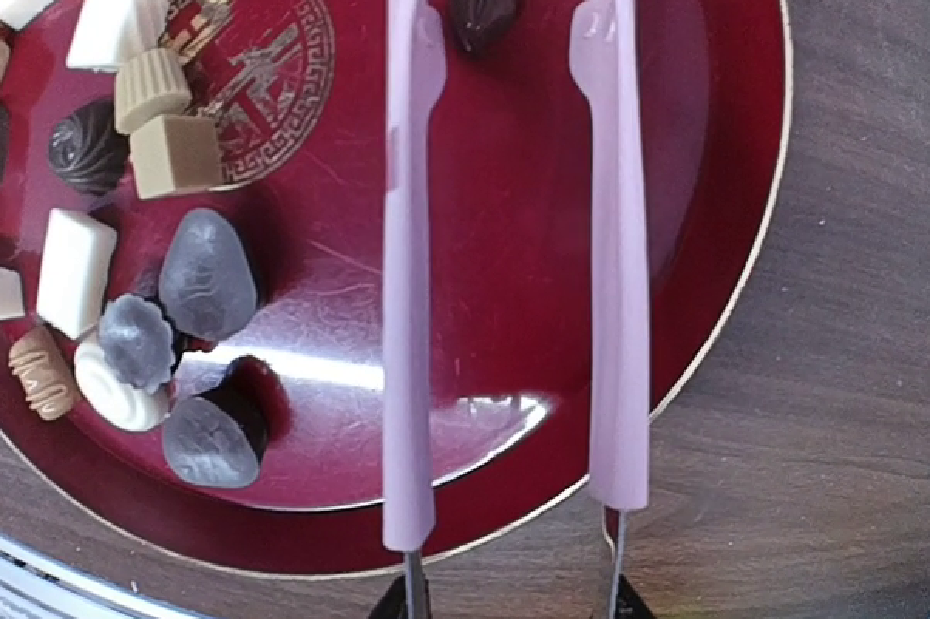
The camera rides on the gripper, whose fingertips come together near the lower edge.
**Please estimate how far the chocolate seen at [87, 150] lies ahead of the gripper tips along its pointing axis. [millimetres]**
That'd be 59 mm.

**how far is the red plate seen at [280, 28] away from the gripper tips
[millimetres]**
roughly 151 mm

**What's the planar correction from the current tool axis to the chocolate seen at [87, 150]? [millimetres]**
The gripper should go 120 mm to the left and 86 mm up.

